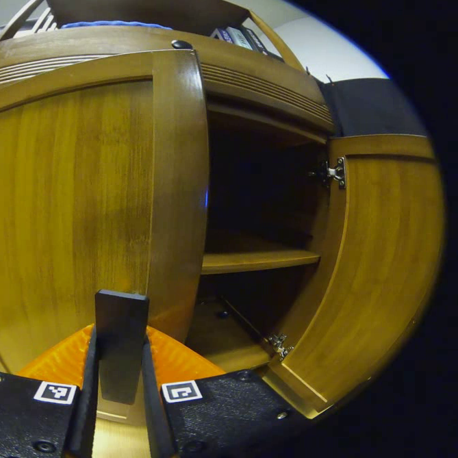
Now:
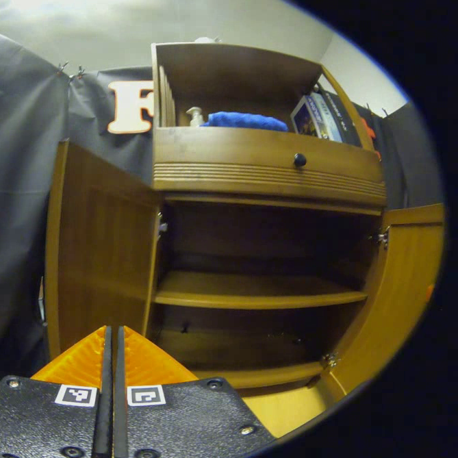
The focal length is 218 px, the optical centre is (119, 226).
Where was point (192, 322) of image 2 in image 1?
hidden
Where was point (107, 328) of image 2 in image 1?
moved
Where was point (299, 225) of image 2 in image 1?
hidden
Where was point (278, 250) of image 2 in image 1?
hidden
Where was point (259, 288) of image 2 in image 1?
hidden
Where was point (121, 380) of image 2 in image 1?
on the gripper
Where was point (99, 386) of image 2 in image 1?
on the gripper
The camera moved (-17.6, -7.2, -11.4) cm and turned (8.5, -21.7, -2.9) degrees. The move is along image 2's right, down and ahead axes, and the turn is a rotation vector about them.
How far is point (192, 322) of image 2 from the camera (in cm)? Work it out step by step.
Match in image 1: hidden, so can't triangulate
Depth ≈ 68.7 cm
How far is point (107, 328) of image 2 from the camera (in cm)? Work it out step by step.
Match in image 1: it moved, so can't triangulate
Depth ≈ 13.4 cm
